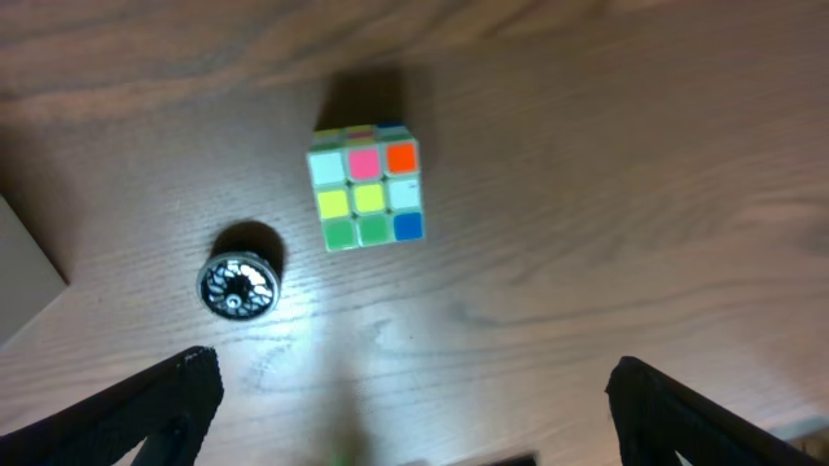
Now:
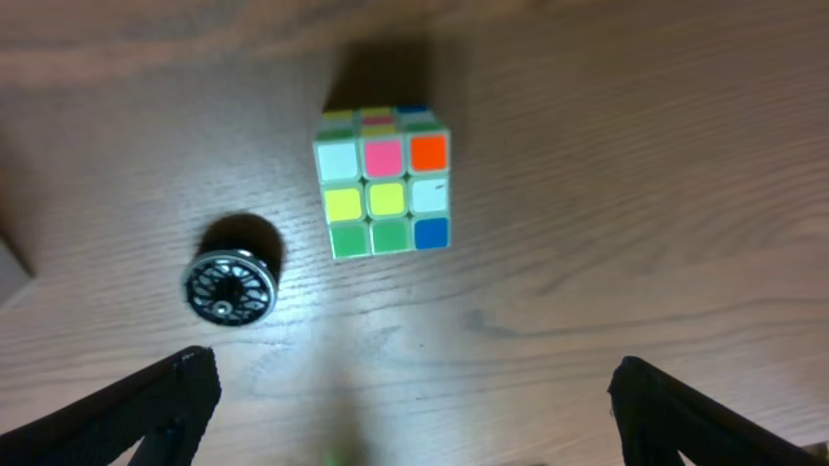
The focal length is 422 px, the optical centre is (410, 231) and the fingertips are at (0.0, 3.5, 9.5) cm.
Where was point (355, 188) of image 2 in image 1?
[342, 189]
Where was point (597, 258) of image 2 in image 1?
[563, 249]
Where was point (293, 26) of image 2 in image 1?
[287, 61]
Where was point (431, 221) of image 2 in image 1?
[407, 216]
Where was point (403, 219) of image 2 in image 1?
[384, 215]
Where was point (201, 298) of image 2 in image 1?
[214, 295]
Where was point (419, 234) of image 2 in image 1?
[397, 227]
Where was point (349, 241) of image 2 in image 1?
[339, 234]
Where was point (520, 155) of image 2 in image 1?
[484, 161]
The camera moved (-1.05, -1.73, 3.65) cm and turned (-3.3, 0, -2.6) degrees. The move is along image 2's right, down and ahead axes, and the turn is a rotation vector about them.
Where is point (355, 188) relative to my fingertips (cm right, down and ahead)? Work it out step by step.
In image 1: (342, 189)
Lens distortion: small
Corrected for the turn = (342, 189) rotated by (3.3, 0, 2.6) degrees = (344, 161)
Parallax in y = 161 - 188 = -27 px
Pixels from centre = 161 - 231 = -70 px
Depth = (focal length · move down - pixels from centre · move ahead) / parallax = (422 · (-1.73) - (-70) · 3.65) / (-27) = (-730.06 - (-255.5)) / (-27) = -474.56 / (-27) = 17.6 cm
Right of the camera = (x - centre x) · depth / focal length = (355 - 410) · 17.6 / 422 = -2.3 cm
Down from the camera = (y - centre y) · depth / focal length = (188 - 231) · 17.6 / 422 = -1.8 cm
From the fingertips = (right, down, depth) - fingertips = (-2.3, -1.8, 17.6) - (0.0, 3.5, 9.5) = (-2.3, -5.3, 8.1) cm
Would closing now pinch that exact spot? no
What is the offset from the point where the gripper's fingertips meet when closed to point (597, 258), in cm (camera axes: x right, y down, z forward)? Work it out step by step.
In image 1: (563, 249)
Lens distortion: small
Corrected for the turn = (563, 249) rotated by (3.3, 0, 2.6) degrees = (562, 232)
Parallax in x = 562 - 597 = -35 px
Pixels from centre = 562 - 410 = 152 px
Depth = (focal length · move right - pixels from centre · move ahead) / parallax = (422 · (-1.05) - 152 · 3.65) / (-35) = (-443.1 - 554.8) / (-35) = -997.9 / (-35) = 28.5 cm
Right of the camera = (x - centre x) · depth / focal length = (597 - 410) · 28.5 / 422 = 12.6 cm
Down from the camera = (y - centre y) · depth / focal length = (258 - 231) · 28.5 / 422 = 1.8 cm
From the fingertips = (right, down, depth) - fingertips = (12.6, 1.8, 28.5) - (0.0, 3.5, 9.5) = (12.6, -1.7, 19.0) cm
Would closing now pinch that exact spot? no
